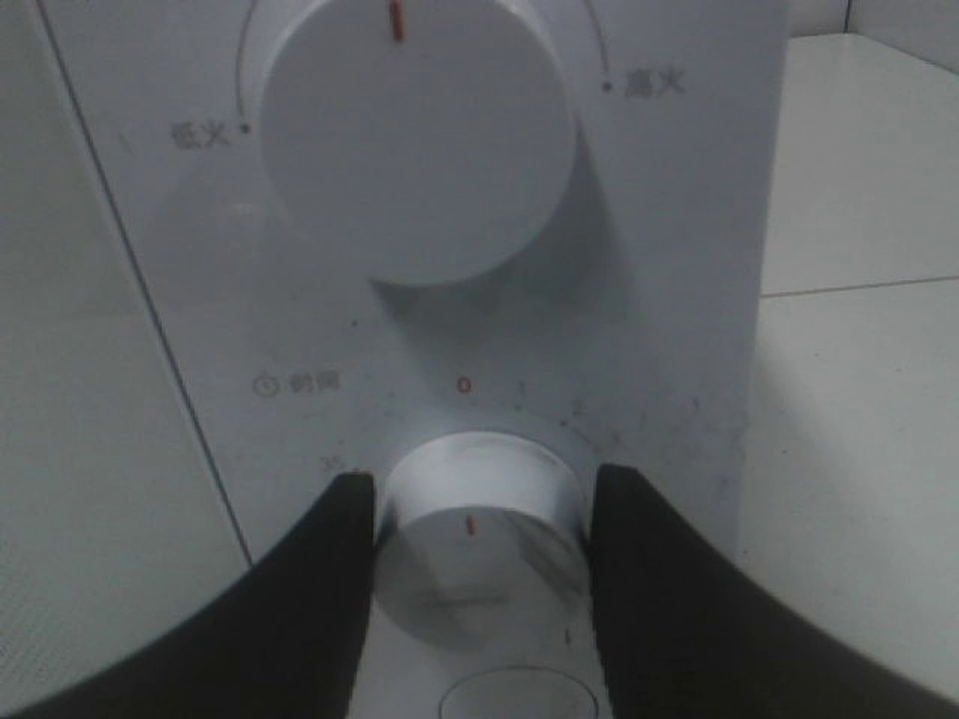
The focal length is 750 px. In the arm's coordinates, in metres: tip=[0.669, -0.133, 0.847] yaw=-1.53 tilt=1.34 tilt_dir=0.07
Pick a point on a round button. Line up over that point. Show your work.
Round button: at (417, 141)
Where the gripper would land: (480, 524)
Error right in the picture: about -0.002 m
Error up in the picture: about 0.003 m
Picture right, in the arm's axes = (cos(yaw), sin(yaw)) = (cos(-1.53), sin(-1.53)) = (0.041, -0.999)
Picture up, in the arm's axes = (-sin(yaw), cos(yaw)) = (0.999, 0.041)
Move = error right * picture right + error up * picture up = -0.002 * (0.041, -0.999) + 0.003 * (0.999, 0.041) = (0.003, 0.002) m
New position = tip + move = (0.669, -0.133) + (0.003, 0.002) = (0.672, -0.131) m
Distance to move = sqrt(0.003^2 + 0.002^2) = 0.004 m
Already lined up (within 0.02 m)? 0.004 < 0.02, so yes
